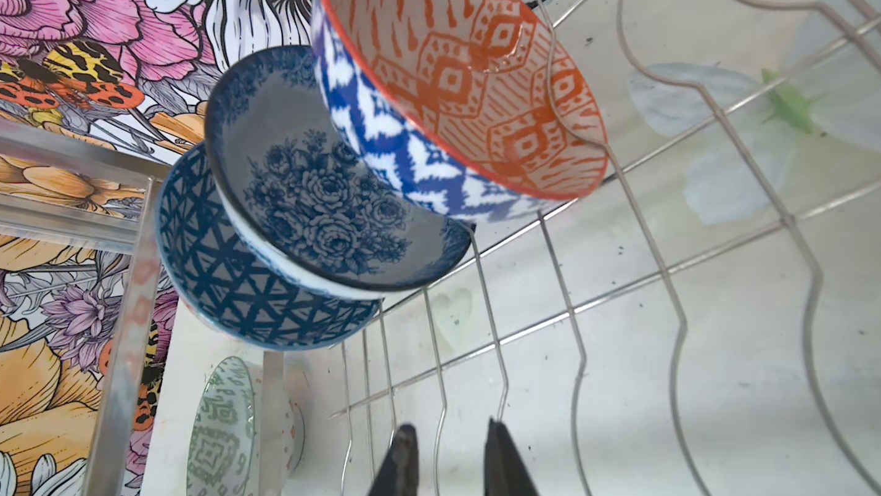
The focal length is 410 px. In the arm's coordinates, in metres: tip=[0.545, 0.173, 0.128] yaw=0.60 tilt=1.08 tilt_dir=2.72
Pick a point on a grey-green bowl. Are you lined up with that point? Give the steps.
Grey-green bowl: pixel (220, 451)
Where the gripper would land if lowered vertically: (636, 417)
Gap right in the picture ≈ -0.332 m
Gap up in the picture ≈ -0.033 m
Picture right, in the arm's axes = (cos(yaw), sin(yaw)) = (cos(0.60), sin(0.60)) = (0.825, 0.565)
Picture up, in the arm's axes = (-sin(yaw), cos(yaw)) = (-0.565, 0.825)
Move = gap right × picture right + gap up × picture up = -0.332 × (0.825, 0.565) + (-0.033) × (-0.565, 0.825) = (-0.255, -0.215) m
New position = tip + move = (0.545, 0.173) + (-0.255, -0.215) = (0.290, -0.042) m
Length of the move = √((-0.255)² + (-0.215)²) = 0.334 m
Lined up (within 0.02 m)? 0.334 ≥ 0.02, so no
